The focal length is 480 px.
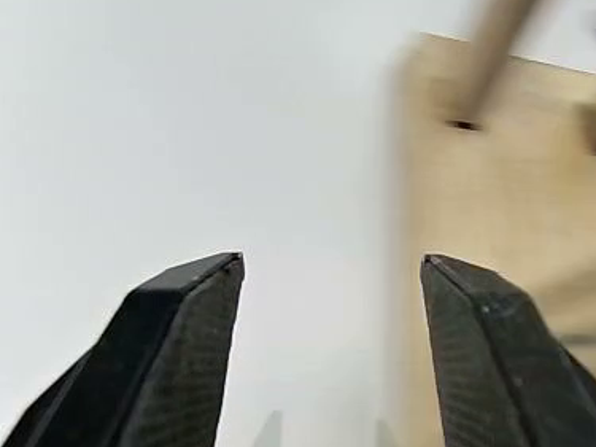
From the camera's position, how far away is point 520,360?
0.058m

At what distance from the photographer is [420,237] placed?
210mm

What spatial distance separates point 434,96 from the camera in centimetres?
24.8

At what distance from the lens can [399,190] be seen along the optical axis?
0.227 m

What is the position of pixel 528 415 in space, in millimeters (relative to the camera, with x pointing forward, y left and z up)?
(53, -27, -22)

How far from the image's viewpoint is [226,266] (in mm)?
91

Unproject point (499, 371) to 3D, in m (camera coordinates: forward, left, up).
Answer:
(0.058, -0.025, -0.019)

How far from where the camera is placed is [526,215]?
0.226 metres

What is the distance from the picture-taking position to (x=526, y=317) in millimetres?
65

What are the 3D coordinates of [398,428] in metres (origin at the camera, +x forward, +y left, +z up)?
(0.171, -0.037, -0.076)

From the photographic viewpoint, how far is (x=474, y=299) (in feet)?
0.225

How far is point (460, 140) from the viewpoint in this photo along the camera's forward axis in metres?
0.239
